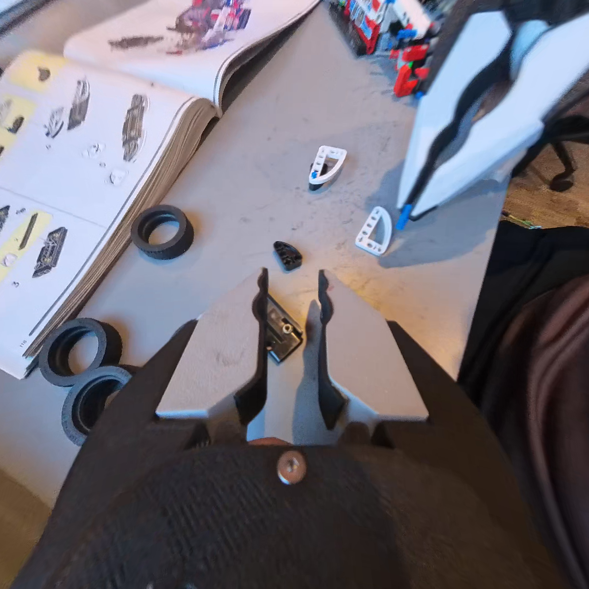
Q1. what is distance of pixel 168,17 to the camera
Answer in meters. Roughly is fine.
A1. ~0.29 m

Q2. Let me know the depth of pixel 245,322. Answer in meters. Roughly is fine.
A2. ~0.09 m

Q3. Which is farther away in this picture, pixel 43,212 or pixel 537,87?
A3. pixel 43,212

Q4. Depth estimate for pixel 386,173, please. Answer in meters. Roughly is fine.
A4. ~0.22 m

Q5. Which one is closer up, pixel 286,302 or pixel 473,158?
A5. pixel 473,158

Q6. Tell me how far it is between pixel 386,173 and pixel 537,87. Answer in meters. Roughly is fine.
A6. ~0.11 m

